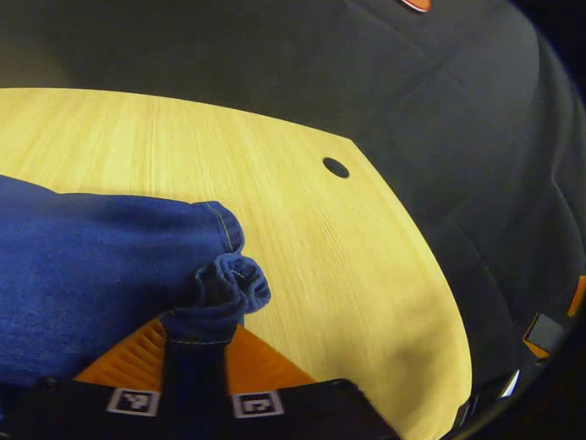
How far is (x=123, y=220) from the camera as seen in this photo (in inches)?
7.11

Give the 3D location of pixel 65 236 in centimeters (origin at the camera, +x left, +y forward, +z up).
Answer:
(16.2, 14.5, -1.7)

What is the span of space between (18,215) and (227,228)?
0.184 m

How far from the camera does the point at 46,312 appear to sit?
0.107m

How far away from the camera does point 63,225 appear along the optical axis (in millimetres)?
150

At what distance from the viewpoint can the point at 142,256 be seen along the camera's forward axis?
0.172m

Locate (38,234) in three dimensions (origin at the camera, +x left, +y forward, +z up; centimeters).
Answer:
(18.1, 13.2, -1.6)

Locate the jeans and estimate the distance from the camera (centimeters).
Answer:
(19, 286), 10.3 centimeters

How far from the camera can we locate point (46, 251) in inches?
5.07

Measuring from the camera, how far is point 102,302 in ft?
0.444

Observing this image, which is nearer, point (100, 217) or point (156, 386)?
point (156, 386)

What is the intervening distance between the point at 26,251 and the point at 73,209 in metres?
0.059

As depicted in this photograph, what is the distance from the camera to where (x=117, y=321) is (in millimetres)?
132

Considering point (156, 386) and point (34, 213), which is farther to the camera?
point (34, 213)

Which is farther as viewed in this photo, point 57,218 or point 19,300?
point 57,218

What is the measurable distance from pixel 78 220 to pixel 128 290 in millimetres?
79

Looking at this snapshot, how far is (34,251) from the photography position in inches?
4.85

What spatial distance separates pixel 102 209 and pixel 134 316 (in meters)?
0.105

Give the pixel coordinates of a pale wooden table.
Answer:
(129, 142)
